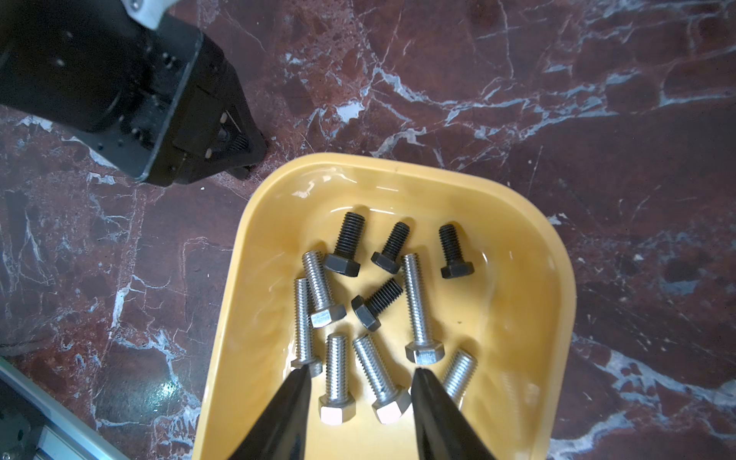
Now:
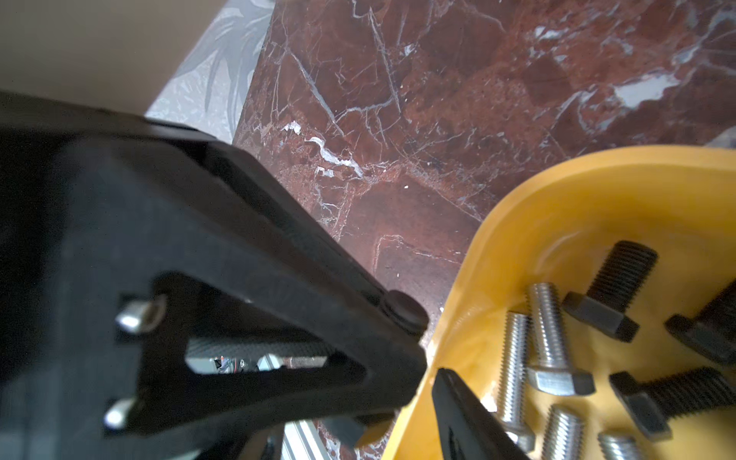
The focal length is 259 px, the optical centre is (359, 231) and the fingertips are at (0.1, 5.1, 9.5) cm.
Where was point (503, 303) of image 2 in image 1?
[291, 273]
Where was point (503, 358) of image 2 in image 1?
[296, 315]
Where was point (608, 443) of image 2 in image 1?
[356, 343]
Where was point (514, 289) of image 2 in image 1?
[295, 261]
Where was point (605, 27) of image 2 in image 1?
[326, 63]
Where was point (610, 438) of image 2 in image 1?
[357, 339]
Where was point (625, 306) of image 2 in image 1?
[353, 254]
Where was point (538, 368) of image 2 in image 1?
[314, 312]
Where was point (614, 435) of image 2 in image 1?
[359, 337]
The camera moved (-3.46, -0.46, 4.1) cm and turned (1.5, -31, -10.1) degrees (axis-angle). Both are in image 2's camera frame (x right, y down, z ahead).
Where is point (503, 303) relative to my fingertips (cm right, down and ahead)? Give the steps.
Match in image 1: (291, 273)
Lens distortion: small
With the camera's turn undone = (291, 273) rotated by (-1.5, 31, 10.1) degrees = (427, 280)
Shift in x = 427 - 503 = -76 px
Pixels from centre = 427 - 359 = 68 px
Depth = (focal length * move right - pixels from centre * move ahead) / shift = (259 * (-3.46) - 68 * 4.1) / (-76) = (-896.14 - 278.8) / (-76) = -1174.94 / (-76) = 15.5 cm
Right of the camera: about 8.7 cm
Down from the camera: about 4.0 cm
Offset = (right, down, depth) - fingertips = (8.7, 4.0, 15.5) - (0.1, 5.1, 9.5) = (8.6, -1.1, 6.0) cm
Between the fingers? no
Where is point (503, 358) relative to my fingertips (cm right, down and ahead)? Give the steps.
Match in image 1: (296, 315)
Lens distortion: small
With the camera's turn undone = (296, 315) rotated by (-1.5, 31, 10.1) degrees = (424, 323)
Shift in x = 424 - 503 = -79 px
Pixels from centre = 424 - 359 = 65 px
Depth = (focal length * move right - pixels from centre * move ahead) / shift = (259 * (-3.46) - 65 * 4.1) / (-79) = (-896.14 - 266.5) / (-79) = -1162.64 / (-79) = 14.7 cm
Right of the camera: about 8.2 cm
Down from the camera: about 6.7 cm
Offset = (right, down, depth) - fingertips = (8.2, 6.7, 14.7) - (0.1, 5.1, 9.5) = (8.1, 1.6, 5.2) cm
Between the fingers? no
